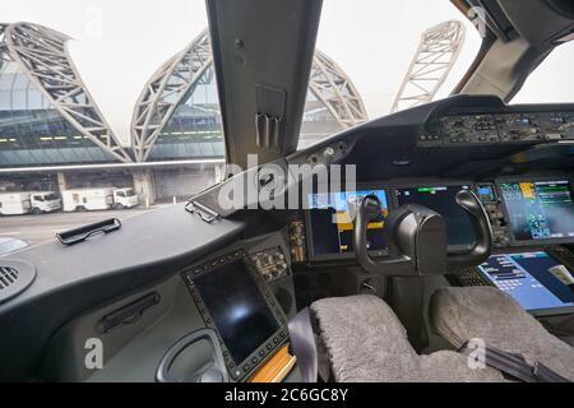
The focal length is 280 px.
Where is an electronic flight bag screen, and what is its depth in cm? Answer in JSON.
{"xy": [237, 309], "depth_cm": 75.3}
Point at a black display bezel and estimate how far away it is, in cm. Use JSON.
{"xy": [211, 324], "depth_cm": 69.5}
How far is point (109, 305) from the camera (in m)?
0.645
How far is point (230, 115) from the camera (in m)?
0.962
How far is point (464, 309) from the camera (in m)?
0.727
